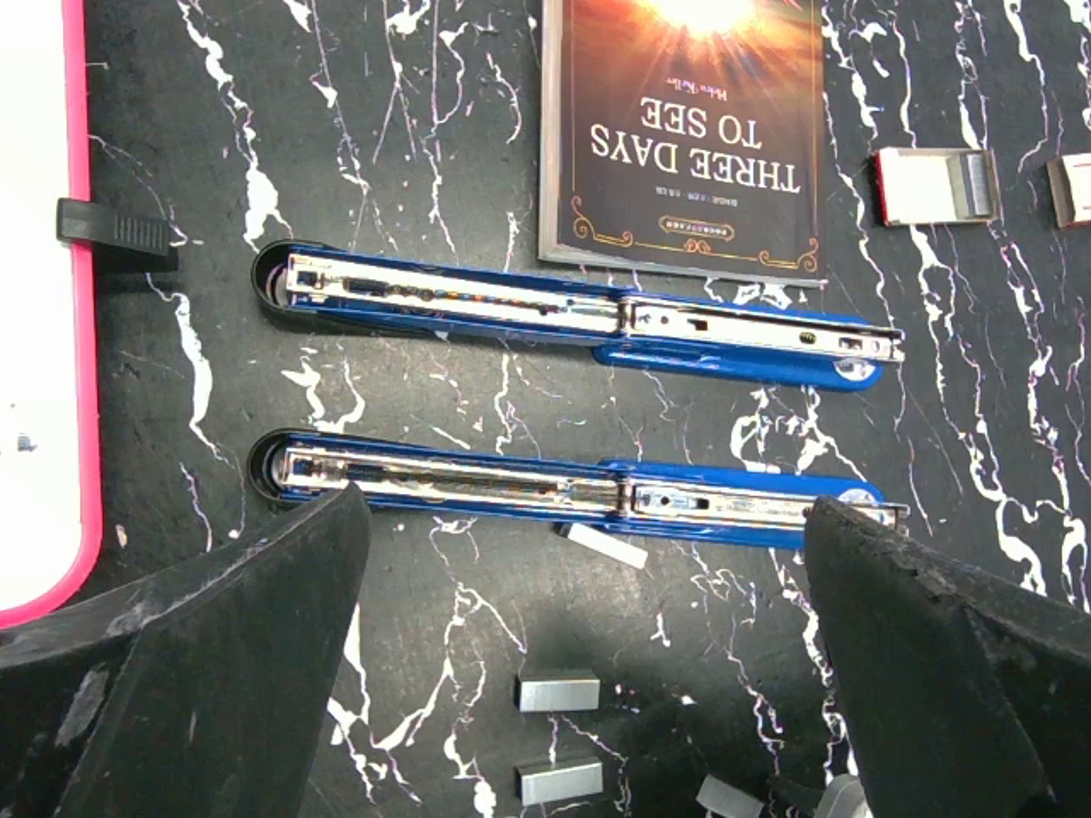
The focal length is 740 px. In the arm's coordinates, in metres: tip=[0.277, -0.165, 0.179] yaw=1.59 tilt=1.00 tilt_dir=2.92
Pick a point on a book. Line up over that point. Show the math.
Book: pixel (682, 128)
Spot straight below the gripper: (456, 489)
Offset right in the picture: about 0.102 m
Offset up in the picture: about 0.164 m
Picture right, in the arm's axes = (cos(yaw), sin(yaw)) = (cos(1.59), sin(1.59)) = (-0.019, 1.000)
Picture up, in the arm's axes = (-sin(yaw), cos(yaw)) = (-1.000, -0.019)
Move = offset right * picture right + offset up * picture up = 0.102 * (-0.019, 1.000) + 0.164 * (-1.000, -0.019) = (-0.166, 0.099) m
Goal = tip + move = (0.277, -0.165) + (-0.166, 0.099) = (0.111, -0.066) m
Length of the move = sqrt((-0.166)^2 + 0.099^2) = 0.193 m
Lined up already (within 0.02 m)? 0.193 >= 0.02, so no
